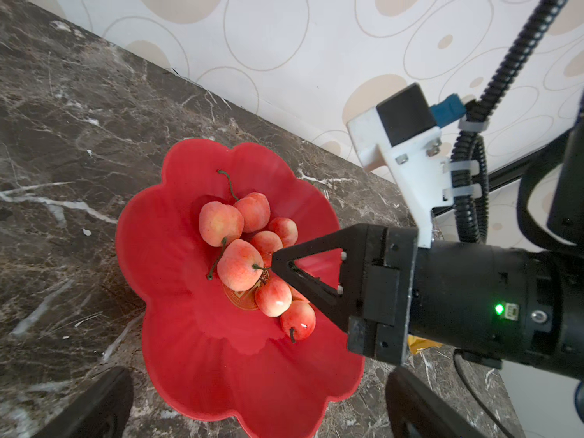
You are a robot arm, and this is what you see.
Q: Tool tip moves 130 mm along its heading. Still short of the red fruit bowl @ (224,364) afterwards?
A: nope
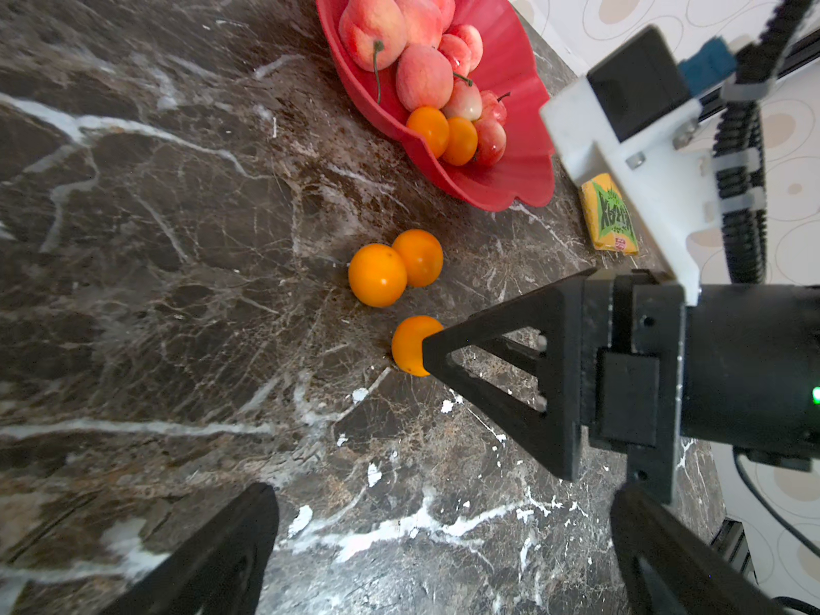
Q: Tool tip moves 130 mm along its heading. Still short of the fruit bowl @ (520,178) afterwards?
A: yep
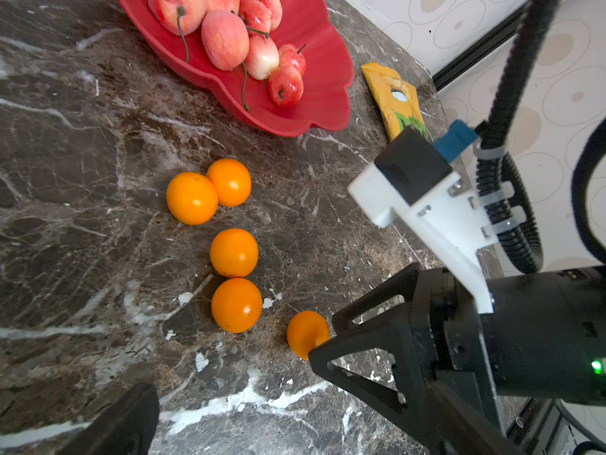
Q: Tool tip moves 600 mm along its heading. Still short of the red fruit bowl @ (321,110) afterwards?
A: nope
